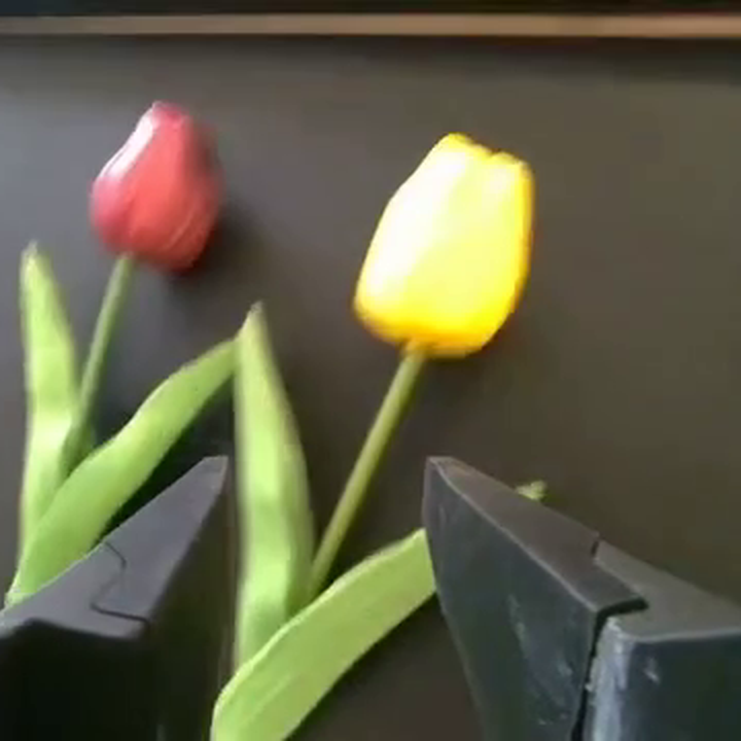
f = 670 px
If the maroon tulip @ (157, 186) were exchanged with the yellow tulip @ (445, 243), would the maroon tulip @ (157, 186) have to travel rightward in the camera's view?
yes

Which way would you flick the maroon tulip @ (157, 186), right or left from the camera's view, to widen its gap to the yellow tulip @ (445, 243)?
left

